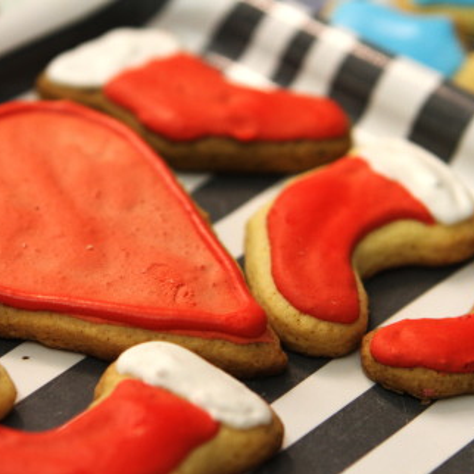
### I'd like to know the distance between the white icing cuff at (195,383) and the spot at pixel (442,130). Answer in mm.
Around 118 millimetres.

### Which is farther away in this picture, the white icing cuff at (195,383) or the spot at pixel (370,245)?
It would be the spot at pixel (370,245).

### distance from camera to the decorated cookie at (49,243)? Answer in mm.
318 millimetres or so.

### distance from camera to the spot at pixel (442,130)? Answer in mm.
The camera is 370 millimetres from the spot at pixel (442,130).

### Along the viewing direction, how far away is the spot at pixel (458,280)? Answer in mm.
Looks like 338 millimetres.

### please estimate depth for the spot at pixel (105,184)
Answer in mm.
The spot at pixel (105,184) sits about 337 millimetres away.

### What distance is there between the decorated cookie at (49,243) and the spot at pixel (105,184)? Answer in mm.
Just about 26 millimetres.

### Checking: how far is the spot at pixel (458,280) from the spot at pixel (370,245)? Answer in mm.
They're about 23 millimetres apart.

